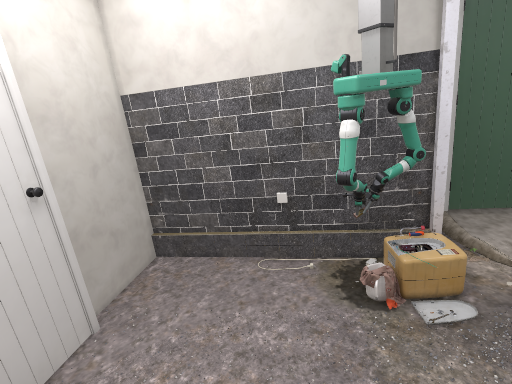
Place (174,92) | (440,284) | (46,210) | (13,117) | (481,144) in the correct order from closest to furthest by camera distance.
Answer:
(13,117), (46,210), (440,284), (174,92), (481,144)

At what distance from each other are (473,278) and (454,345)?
70.3 cm

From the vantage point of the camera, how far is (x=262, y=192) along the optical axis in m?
2.511

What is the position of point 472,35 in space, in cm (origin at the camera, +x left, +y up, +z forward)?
(-179.0, 129.4, 244.1)

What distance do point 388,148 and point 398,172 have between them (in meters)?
0.522

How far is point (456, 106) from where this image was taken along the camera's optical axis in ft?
8.625

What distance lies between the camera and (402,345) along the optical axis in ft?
5.233

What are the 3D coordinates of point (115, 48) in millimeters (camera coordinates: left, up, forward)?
(1135, 1159, 2385)

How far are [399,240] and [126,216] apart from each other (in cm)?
216.0

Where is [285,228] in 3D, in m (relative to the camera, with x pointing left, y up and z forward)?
(-0.257, -0.318, 2.572)

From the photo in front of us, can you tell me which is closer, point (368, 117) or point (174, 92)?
point (368, 117)

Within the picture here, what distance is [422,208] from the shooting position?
227.4 cm

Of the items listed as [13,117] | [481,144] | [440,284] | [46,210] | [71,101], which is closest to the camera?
[13,117]

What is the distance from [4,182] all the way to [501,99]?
3.610 m

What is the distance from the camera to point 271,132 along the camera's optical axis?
7.659 feet

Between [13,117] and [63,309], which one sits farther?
[63,309]

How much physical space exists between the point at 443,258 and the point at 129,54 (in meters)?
2.706

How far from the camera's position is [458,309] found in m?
1.788

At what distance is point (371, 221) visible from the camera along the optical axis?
7.844ft

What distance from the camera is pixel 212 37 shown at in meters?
2.203

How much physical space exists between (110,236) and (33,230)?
2.381ft

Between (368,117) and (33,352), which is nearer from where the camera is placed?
(33,352)

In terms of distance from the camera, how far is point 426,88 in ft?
6.617
